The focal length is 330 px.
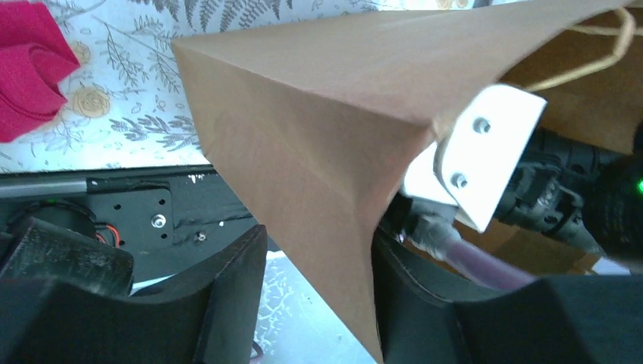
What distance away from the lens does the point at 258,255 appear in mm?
138

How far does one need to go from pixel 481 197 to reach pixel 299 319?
468 mm

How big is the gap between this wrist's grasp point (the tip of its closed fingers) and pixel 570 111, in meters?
0.176

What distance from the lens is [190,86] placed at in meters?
0.278

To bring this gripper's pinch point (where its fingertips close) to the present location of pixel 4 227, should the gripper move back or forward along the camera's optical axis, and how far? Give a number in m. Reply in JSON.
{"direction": "forward", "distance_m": 0.048}

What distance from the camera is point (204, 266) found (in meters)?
0.093

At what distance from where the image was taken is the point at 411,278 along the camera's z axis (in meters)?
0.086

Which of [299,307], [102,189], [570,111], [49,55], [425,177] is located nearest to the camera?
[425,177]

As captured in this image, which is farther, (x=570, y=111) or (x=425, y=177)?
(x=570, y=111)

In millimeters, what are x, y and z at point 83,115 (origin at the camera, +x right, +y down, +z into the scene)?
(-212, -62, 284)

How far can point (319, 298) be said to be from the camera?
0.533 m

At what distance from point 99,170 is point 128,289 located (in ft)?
0.445

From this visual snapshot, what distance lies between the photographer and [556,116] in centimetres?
20.9

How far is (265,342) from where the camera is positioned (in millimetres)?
498

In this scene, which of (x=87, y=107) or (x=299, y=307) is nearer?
(x=87, y=107)

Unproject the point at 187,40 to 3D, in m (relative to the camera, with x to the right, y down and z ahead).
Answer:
(-0.118, -0.127, 0.283)

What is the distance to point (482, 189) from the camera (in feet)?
0.383

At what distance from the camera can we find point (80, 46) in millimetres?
268

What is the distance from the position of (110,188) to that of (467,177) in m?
0.325

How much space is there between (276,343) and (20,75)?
45.6 centimetres

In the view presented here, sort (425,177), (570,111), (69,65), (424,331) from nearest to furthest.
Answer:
1. (424,331)
2. (425,177)
3. (570,111)
4. (69,65)

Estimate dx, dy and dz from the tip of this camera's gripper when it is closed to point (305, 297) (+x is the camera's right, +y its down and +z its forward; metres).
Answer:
(-0.025, 0.159, 0.366)

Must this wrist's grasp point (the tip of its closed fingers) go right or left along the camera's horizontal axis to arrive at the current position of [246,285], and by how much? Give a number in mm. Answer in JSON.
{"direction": "left", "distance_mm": 25}

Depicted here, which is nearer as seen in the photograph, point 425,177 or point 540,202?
point 425,177

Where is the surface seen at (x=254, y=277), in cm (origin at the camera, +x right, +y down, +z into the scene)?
(-2.7, 3.7, 12.9)

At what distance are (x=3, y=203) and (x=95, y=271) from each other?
13.4 centimetres

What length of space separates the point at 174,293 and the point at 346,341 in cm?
60.9
